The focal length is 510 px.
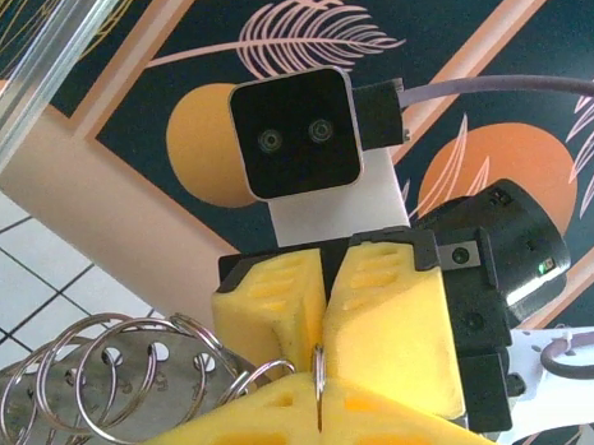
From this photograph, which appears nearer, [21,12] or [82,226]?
[21,12]

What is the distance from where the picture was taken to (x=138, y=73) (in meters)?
0.69

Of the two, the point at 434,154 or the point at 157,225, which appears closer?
the point at 434,154

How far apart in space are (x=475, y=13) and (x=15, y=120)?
63.4cm

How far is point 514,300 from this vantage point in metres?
0.24

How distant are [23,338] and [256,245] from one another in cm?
34.0

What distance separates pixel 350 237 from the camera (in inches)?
6.79

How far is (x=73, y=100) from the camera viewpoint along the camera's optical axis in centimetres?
70.7

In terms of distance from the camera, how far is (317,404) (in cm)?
7.8

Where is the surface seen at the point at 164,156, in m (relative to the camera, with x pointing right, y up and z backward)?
(-0.190, 0.095, -0.726)

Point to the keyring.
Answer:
(95, 376)

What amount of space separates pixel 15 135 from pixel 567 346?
0.72m

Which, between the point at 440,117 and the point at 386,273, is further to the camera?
the point at 440,117

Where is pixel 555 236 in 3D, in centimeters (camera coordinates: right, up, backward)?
(12.0, -0.7, -23.2)

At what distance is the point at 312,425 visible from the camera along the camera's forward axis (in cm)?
7.2

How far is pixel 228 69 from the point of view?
68.6 cm

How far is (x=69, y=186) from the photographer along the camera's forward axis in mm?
744

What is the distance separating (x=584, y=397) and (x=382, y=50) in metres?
0.50
